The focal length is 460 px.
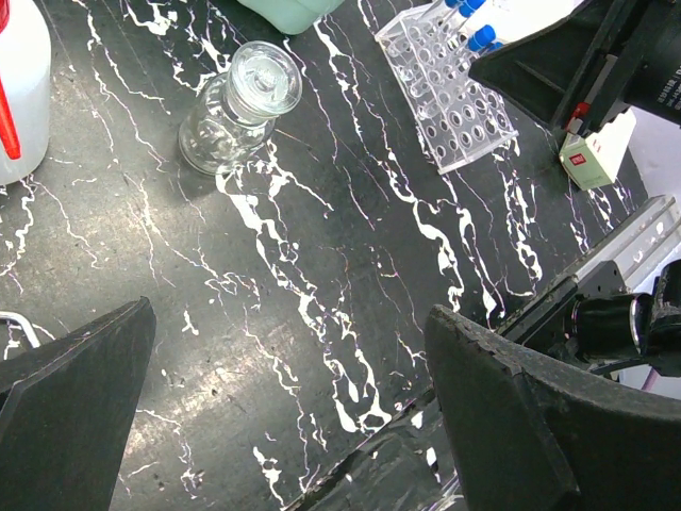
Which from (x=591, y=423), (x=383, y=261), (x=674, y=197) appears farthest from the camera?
(x=674, y=197)

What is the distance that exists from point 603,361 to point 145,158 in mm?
440

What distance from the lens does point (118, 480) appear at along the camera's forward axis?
0.23 m

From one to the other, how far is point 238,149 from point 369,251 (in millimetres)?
135

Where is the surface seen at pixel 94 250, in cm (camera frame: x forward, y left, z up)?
(24.5, 13.8, 0.3)

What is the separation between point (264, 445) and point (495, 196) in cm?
31.1

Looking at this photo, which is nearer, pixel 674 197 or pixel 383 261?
pixel 383 261

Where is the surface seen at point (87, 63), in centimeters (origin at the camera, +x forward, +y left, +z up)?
(26.0, 15.1, 11.5)

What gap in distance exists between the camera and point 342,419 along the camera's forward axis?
31.8cm

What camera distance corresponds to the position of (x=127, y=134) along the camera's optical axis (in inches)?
10.47

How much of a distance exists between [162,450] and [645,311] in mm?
411

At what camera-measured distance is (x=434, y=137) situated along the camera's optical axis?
0.42 m

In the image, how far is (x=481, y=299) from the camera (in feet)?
1.37

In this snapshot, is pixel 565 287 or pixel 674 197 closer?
pixel 565 287

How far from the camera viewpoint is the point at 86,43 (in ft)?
0.86

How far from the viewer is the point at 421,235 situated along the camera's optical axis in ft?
1.28

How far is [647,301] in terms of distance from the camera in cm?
43.0
